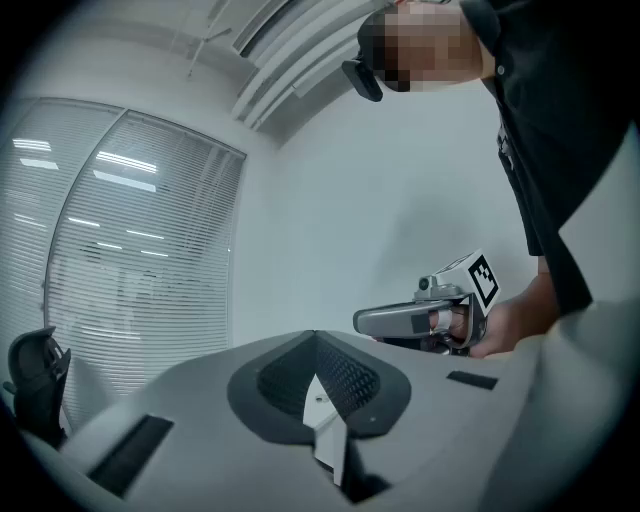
Operator: distance from camera to the surface at (x=307, y=162)? In cm, please.
Robot: 102.6 cm
Operator: distance from camera to the surface at (x=253, y=330)? In cm, please.
Robot: 93.9 cm
Operator: distance from camera to the surface at (x=235, y=202)? In cm, please.
Robot: 101.4 cm
Operator: distance from camera to the surface at (x=291, y=300)? In cm, please.
Robot: 86.7 cm
Operator: distance from camera to the surface at (x=362, y=159)? In cm, please.
Robot: 73.9 cm
Operator: distance from camera to the surface at (x=241, y=189)? In cm, please.
Robot: 105.8 cm
Operator: Distance of the surface at (x=241, y=189) relative to the surface at (x=291, y=300)? In cm, please.
Robot: 93.3 cm
